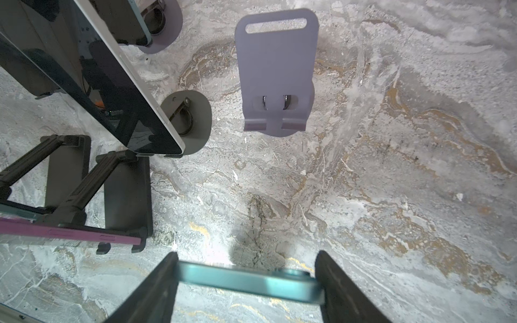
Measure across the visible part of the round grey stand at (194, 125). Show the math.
Real span ≈ 8.1 cm
Edge pixels: (178, 91), (204, 145)
Span in the image = √((204 - 178)² + (145 - 91)²) = 60 px
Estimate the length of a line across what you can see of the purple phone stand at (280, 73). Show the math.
Real span ≈ 6.0 cm
Edge pixels: (239, 77), (312, 70)
Span in the image = √((312 - 239)² + (77 - 70)²) = 73 px
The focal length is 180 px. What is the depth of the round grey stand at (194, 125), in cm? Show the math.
Distance from the camera = focal length · real span / span in the image = 180 · 8.1 / 60 = 24.3 cm
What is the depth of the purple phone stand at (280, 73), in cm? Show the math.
Distance from the camera = focal length · real span / span in the image = 180 · 6.0 / 73 = 14.8 cm
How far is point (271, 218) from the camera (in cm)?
20.8
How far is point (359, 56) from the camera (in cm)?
20.2
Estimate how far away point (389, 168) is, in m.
0.187
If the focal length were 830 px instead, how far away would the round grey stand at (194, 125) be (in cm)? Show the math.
Distance from the camera = focal length · real span / span in the image = 830 · 8.1 / 60 = 112.0 cm
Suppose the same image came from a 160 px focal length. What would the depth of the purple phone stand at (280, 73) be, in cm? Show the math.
Distance from the camera = focal length · real span / span in the image = 160 · 6.0 / 73 = 13.2 cm
